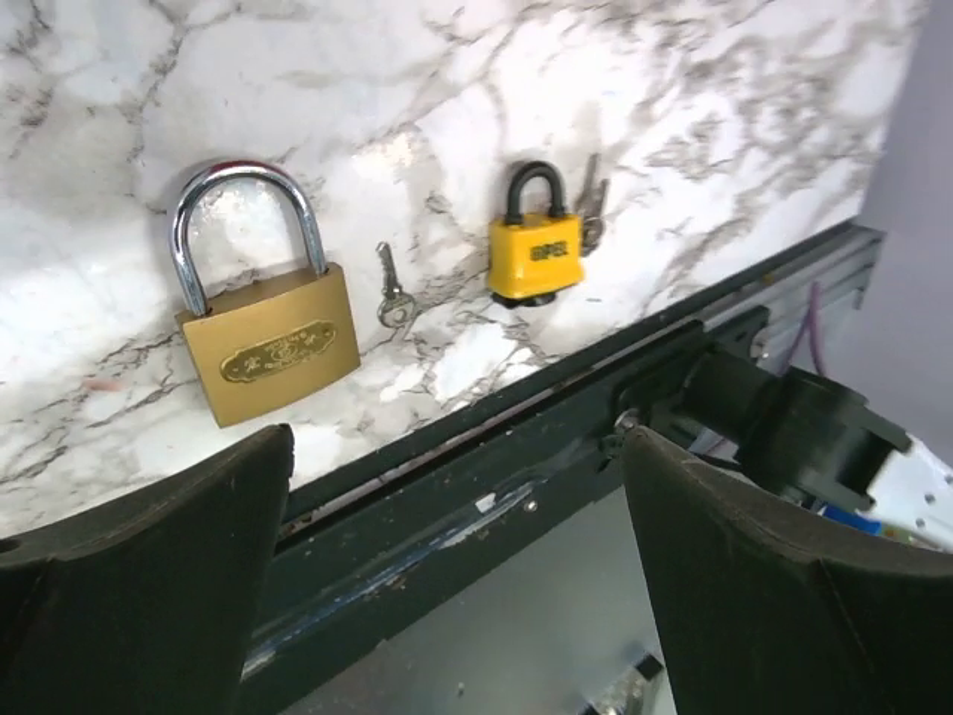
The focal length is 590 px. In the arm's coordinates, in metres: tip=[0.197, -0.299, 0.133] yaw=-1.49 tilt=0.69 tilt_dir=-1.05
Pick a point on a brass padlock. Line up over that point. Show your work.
Brass padlock: pixel (273, 341)
Where the gripper would land: (272, 267)
Offset right in the image ≈ -0.011 m
Offset up in the image ≈ -0.023 m
Image right, in the arm's axes = (cos(yaw), sin(yaw)) = (cos(-1.49), sin(-1.49)) = (0.081, -0.997)
Image up, in the arm's axes = (-sin(yaw), cos(yaw)) = (0.997, 0.081)
Move = offset right · image right + offset up · image up = -0.011 · (0.081, -0.997) + (-0.023) · (0.997, 0.081) = (-0.024, 0.009) m
Target = tip + move = (0.197, -0.299) + (-0.024, 0.009) = (0.173, -0.290) m
Distance to move = √((-0.024)² + 0.009²) = 0.026 m
Already lined up (within 0.02 m)? 0.026 ≥ 0.02, so no
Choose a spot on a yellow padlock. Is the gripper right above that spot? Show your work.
Yellow padlock: pixel (533, 246)
Where the gripper would land: (272, 267)
Offset right in the image ≈ 0.118 m
Offset up in the image ≈ -0.014 m (as if seen from straight overhead; perspective puts the point's pixel above the landing spot)
Image right, in the arm's axes = (cos(yaw), sin(yaw)) = (cos(-1.49), sin(-1.49)) = (0.081, -0.997)
Image up, in the arm's axes = (-sin(yaw), cos(yaw)) = (0.997, 0.081)
Move = offset right · image right + offset up · image up = 0.118 · (0.081, -0.997) + (-0.014) · (0.997, 0.081) = (-0.004, -0.119) m
Target = tip + move = (0.197, -0.299) + (-0.004, -0.119) = (0.193, -0.418) m
Distance to move = √((-0.004)² + (-0.119)²) = 0.119 m
Lined up (within 0.02 m)? 0.119 ≥ 0.02, so no
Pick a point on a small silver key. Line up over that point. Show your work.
Small silver key: pixel (398, 306)
Where the gripper would land: (272, 267)
Offset right in the image ≈ 0.054 m
Offset up in the image ≈ -0.036 m
Image right, in the arm's axes = (cos(yaw), sin(yaw)) = (cos(-1.49), sin(-1.49)) = (0.081, -0.997)
Image up, in the arm's axes = (-sin(yaw), cos(yaw)) = (0.997, 0.081)
Move = offset right · image right + offset up · image up = 0.054 · (0.081, -0.997) + (-0.036) · (0.997, 0.081) = (-0.032, -0.057) m
Target = tip + move = (0.197, -0.299) + (-0.032, -0.057) = (0.165, -0.356) m
Distance to move = √((-0.032)² + (-0.057)²) = 0.065 m
Already lined up (within 0.02 m)? 0.065 ≥ 0.02, so no
